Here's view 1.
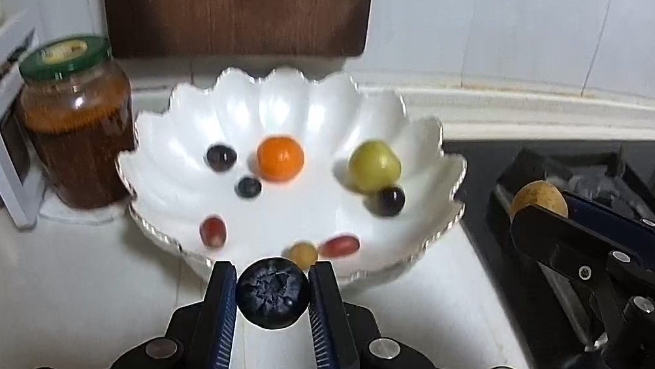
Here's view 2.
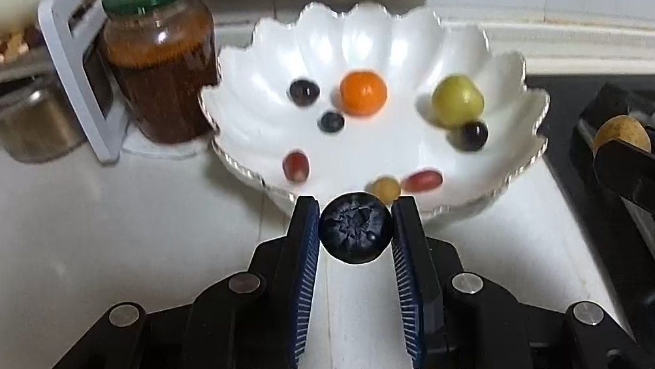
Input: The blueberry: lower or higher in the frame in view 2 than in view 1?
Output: Higher
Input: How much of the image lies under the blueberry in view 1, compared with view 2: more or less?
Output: Less
